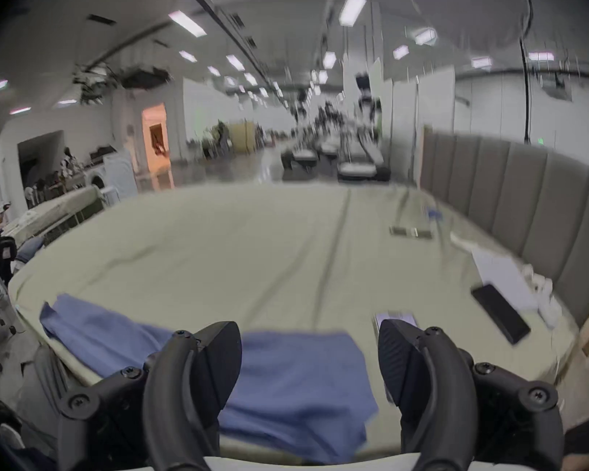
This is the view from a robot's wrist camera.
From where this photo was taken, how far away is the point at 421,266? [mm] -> 416
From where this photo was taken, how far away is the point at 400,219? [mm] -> 644
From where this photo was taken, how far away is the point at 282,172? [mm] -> 4018
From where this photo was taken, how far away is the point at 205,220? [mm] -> 676
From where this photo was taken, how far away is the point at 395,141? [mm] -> 3495
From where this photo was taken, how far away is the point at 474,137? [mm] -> 540
